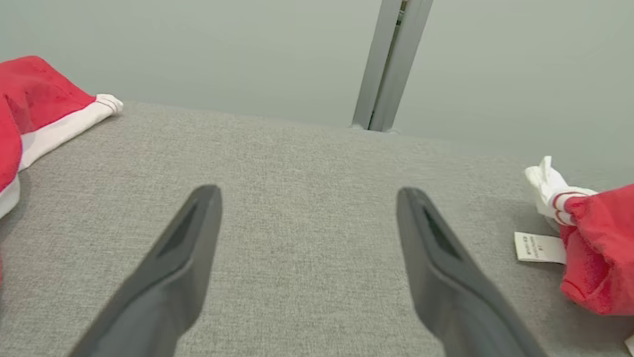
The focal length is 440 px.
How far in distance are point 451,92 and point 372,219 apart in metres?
0.52

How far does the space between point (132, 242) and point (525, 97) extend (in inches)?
28.70

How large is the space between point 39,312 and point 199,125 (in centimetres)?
22.8

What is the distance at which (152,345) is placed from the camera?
0.221ft

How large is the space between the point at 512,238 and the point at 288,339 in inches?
7.77

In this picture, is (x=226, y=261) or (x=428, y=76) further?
(x=428, y=76)

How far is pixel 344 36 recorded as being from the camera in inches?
27.29

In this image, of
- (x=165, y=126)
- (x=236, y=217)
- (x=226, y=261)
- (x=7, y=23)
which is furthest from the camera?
(x=7, y=23)

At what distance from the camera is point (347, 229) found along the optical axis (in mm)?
299

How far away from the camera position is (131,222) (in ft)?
0.87

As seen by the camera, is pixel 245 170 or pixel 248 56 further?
pixel 248 56

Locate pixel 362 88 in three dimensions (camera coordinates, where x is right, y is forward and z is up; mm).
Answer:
(76, 745, 153)

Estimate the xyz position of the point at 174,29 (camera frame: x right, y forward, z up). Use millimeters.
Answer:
(-219, 660, 230)

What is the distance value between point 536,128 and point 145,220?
0.75 metres

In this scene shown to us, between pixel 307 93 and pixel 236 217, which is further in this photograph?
pixel 307 93

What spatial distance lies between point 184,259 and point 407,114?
2.411 ft

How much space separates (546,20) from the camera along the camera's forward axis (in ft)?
2.33

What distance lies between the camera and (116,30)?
0.65 m

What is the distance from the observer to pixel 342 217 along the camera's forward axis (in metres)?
0.31

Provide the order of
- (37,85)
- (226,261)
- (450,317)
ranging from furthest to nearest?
1. (37,85)
2. (226,261)
3. (450,317)

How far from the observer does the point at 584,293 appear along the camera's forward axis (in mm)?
239

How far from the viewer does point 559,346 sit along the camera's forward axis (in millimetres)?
250

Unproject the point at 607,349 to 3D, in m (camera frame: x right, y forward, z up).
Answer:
(0.168, 0.257, -0.099)
